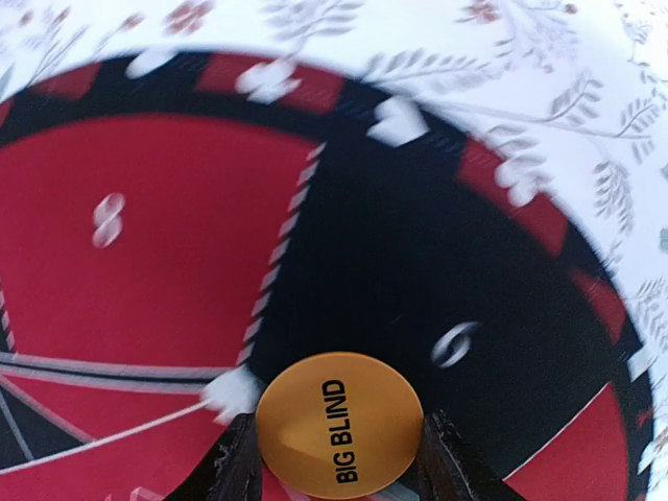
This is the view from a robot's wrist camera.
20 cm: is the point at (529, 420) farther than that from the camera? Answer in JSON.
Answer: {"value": false}
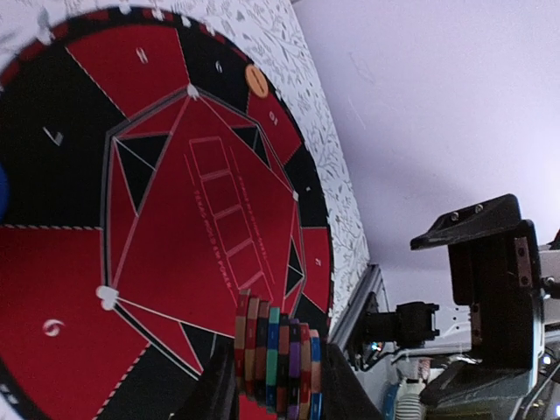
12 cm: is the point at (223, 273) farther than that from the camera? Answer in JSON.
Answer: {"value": true}
